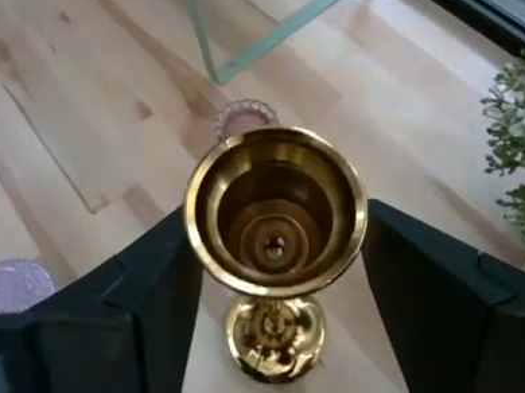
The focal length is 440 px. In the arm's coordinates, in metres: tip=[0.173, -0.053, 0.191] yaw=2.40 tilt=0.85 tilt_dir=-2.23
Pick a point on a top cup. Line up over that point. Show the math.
Top cup: pixel (273, 217)
Going straight down, the gripper lands at: (293, 224)
Error right in the picture ≈ -0.004 m
Error up in the picture ≈ 0.000 m
Picture right, in the arm's axes = (cos(yaw), sin(yaw)) = (cos(2.40), sin(2.40)) = (-0.737, 0.675)
Picture up, in the arm's axes = (-sin(yaw), cos(yaw)) = (-0.675, -0.737)
Move = error right * picture right + error up * picture up = -0.004 * (-0.737, 0.675) + 0.000 * (-0.675, -0.737) = (0.003, -0.003) m
New position = tip + move = (0.173, -0.053) + (0.003, -0.003) = (0.176, -0.056) m
Distance to move = sqrt(0.003^2 + (-0.003)^2) = 0.004 m
Lined up already (within 0.02 m)? 0.004 < 0.02, so yes
